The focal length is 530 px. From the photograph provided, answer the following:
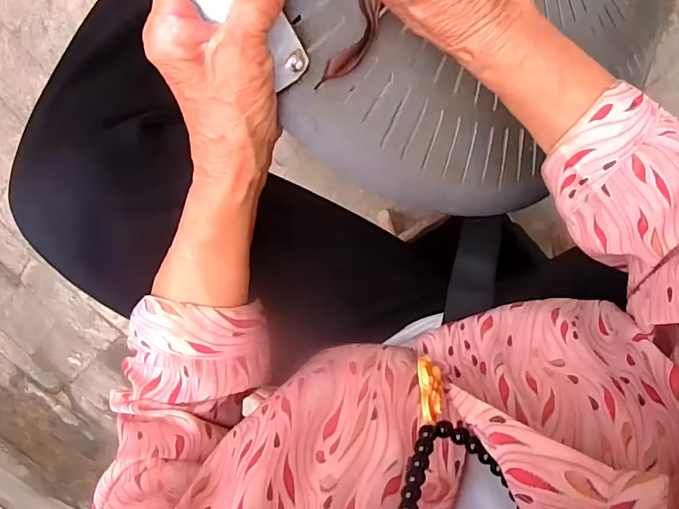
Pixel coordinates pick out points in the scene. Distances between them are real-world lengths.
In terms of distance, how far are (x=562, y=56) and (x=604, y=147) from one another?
50 millimetres

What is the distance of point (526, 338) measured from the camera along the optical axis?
272 millimetres

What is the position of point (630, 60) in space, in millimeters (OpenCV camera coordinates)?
(265, -169, 404)

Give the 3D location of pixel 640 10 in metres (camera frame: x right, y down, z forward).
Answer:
(0.281, -0.220, 0.395)

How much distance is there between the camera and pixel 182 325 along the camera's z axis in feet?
0.935

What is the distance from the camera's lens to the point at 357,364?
0.291 meters

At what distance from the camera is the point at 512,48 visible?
23.3 centimetres

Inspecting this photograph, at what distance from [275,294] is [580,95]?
0.274 metres

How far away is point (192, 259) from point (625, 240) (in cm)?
22.8

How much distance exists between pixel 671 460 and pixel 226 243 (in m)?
0.234

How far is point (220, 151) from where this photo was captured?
24.5 centimetres

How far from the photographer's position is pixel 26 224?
0.279 m

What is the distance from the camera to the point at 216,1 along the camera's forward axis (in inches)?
9.05

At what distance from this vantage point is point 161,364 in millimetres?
292

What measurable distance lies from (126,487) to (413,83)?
0.911 ft

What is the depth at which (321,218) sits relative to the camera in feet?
1.384

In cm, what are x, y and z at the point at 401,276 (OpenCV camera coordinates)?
(5.3, 1.9, 45.8)
